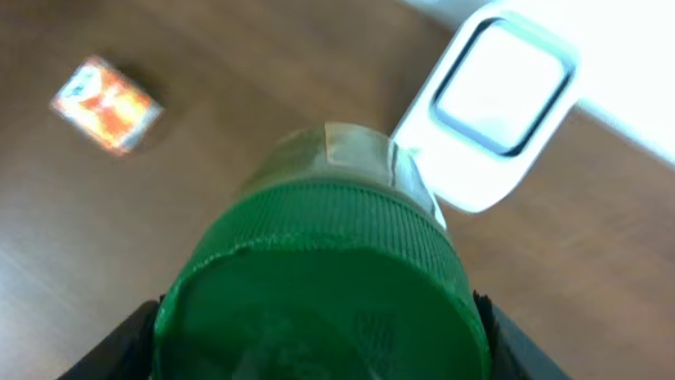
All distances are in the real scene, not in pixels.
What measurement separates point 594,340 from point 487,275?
0.090 m

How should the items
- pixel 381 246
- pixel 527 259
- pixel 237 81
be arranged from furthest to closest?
pixel 237 81 → pixel 527 259 → pixel 381 246

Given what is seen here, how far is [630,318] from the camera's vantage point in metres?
0.335

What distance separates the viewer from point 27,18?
14.85 inches

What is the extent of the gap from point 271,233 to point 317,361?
0.026 meters

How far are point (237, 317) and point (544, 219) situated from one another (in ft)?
1.084

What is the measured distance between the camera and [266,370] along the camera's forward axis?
0.257ft

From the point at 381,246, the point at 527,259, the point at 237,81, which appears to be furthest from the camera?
the point at 237,81

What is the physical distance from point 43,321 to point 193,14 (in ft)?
0.970

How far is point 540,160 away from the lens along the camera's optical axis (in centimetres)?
36.0

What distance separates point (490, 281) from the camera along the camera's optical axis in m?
0.338

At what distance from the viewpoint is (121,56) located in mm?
371

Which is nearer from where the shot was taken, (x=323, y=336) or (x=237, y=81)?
(x=323, y=336)

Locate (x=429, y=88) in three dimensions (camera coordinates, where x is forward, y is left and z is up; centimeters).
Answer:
(29.5, -6.4, 7.1)

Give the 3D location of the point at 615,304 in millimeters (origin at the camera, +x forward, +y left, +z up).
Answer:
(337, -213, -88)

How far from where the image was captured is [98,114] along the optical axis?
0.332 meters

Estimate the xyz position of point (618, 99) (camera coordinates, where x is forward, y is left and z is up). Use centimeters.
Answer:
(34.1, -22.2, 7.2)

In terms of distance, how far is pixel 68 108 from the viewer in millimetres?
335

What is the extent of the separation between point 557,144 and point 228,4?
32.0cm

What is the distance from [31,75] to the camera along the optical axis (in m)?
0.365

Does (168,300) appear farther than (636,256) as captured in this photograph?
No

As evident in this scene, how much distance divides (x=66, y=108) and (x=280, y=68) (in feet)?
0.608
